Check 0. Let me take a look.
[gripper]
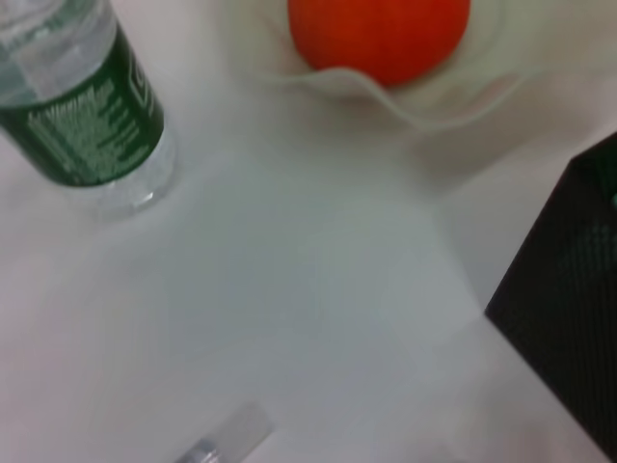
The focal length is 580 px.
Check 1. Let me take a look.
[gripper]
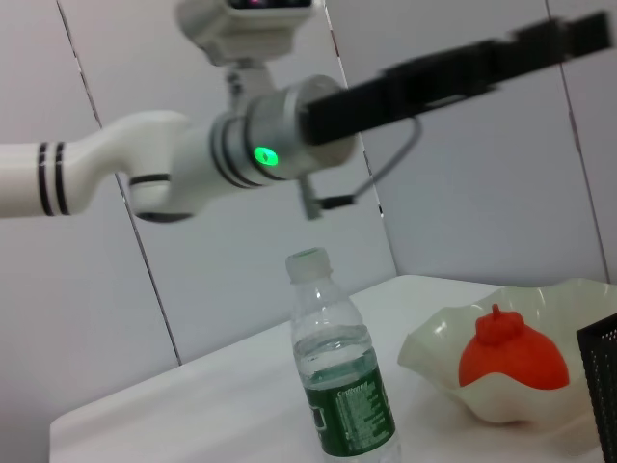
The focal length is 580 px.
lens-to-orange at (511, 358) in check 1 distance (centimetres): 46.0
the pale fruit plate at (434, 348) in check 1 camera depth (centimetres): 55.1
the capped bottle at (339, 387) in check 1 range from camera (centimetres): 41.7
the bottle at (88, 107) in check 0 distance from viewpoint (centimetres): 20.4
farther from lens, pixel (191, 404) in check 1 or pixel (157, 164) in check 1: pixel (191, 404) in check 1
